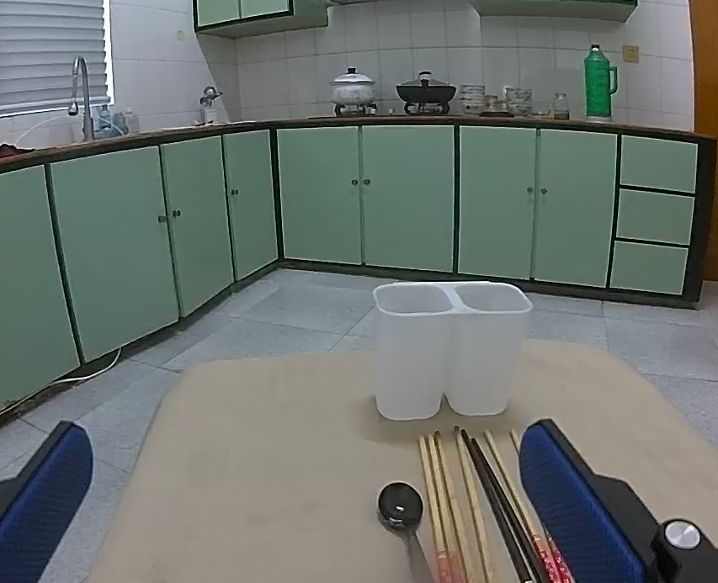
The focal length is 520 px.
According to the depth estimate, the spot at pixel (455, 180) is 2.32 metres from the camera.
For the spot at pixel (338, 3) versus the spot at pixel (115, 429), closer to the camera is the spot at pixel (115, 429).
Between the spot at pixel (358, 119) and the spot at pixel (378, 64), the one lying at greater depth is the spot at pixel (378, 64).
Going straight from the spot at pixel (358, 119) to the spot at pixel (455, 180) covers 0.55 metres.
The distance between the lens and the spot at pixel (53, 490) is 0.09 metres.
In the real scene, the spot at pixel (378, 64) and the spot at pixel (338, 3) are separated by 0.45 metres, point to point.
